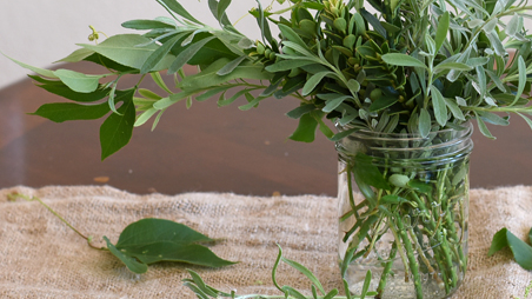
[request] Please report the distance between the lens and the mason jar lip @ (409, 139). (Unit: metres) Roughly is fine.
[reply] 0.78 m
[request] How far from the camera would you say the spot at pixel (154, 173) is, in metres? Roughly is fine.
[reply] 1.08 m
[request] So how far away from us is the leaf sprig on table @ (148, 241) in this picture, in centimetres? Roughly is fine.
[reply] 90 cm
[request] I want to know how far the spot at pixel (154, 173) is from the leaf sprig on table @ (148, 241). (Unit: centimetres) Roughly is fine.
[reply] 18 cm
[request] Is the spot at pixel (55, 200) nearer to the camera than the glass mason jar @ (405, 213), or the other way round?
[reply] the glass mason jar @ (405, 213)
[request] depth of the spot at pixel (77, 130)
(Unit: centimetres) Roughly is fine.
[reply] 117 cm
